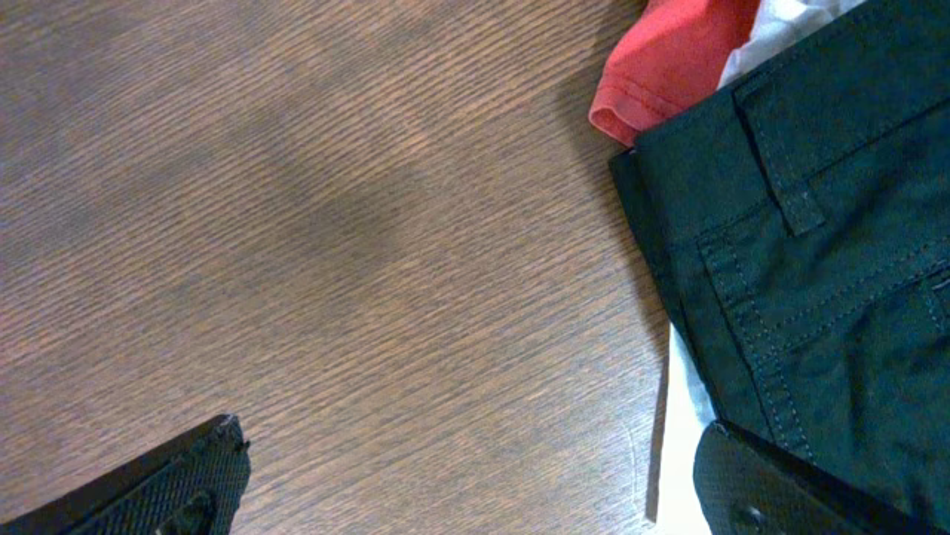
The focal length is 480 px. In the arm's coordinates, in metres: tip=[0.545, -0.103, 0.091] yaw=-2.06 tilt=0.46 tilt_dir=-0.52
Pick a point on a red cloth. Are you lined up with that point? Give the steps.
Red cloth: at (671, 52)
Going straight down, the gripper lands at: (468, 361)
Offset right in the picture: about 0.076 m
Offset up in the picture: about 0.117 m
Picture right, in the arm's axes = (cos(yaw), sin(yaw)) = (cos(-2.06), sin(-2.06)) = (-0.470, -0.883)
Picture up, in the arm's axes = (-sin(yaw), cos(yaw)) = (0.883, -0.470)
Move = offset right * picture right + offset up * picture up = 0.076 * (-0.470, -0.883) + 0.117 * (0.883, -0.470) = (0.068, -0.122) m
Target = tip + move = (0.545, -0.103) + (0.068, -0.122) = (0.613, -0.225) m
Length of the move = sqrt(0.068^2 + (-0.122)^2) = 0.140 m
Lined up (within 0.02 m)? 0.140 >= 0.02, so no
